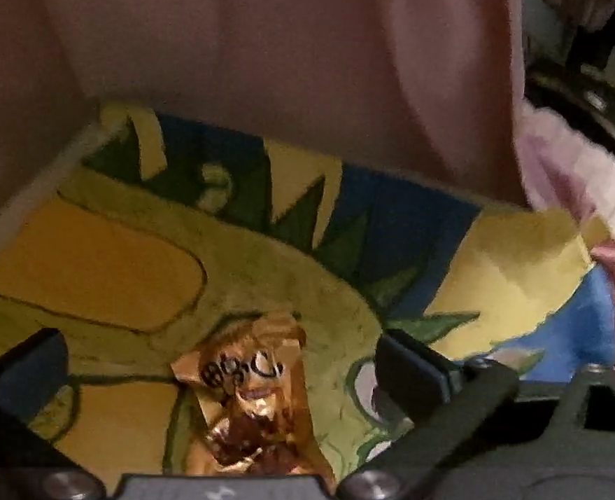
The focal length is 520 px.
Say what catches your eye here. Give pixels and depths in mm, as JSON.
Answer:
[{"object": "dinosaur painting", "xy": [106, 276], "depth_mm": 273}, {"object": "golden snack packet", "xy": [253, 412], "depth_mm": 222}]

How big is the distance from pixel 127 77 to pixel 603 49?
0.696 meters

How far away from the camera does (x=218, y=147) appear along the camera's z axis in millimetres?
343

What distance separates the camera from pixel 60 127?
12.77 inches

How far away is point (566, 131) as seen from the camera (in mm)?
402

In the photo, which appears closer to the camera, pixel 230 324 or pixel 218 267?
pixel 230 324

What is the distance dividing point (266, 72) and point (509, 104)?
16.8cm

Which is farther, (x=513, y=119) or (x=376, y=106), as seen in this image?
(x=376, y=106)

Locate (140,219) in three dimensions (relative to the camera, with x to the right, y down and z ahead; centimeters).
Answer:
(-10.3, -1.8, 30.8)

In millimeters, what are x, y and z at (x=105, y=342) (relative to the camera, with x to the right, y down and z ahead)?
(-99, 48, 243)

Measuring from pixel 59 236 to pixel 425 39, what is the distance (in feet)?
0.833

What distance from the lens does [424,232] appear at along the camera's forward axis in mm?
340

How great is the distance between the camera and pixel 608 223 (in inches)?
13.30

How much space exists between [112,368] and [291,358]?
8.7 cm

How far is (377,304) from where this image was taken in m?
0.301

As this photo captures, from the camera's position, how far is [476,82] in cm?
31.6

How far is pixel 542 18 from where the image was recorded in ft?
2.095

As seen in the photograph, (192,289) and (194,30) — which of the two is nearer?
(192,289)
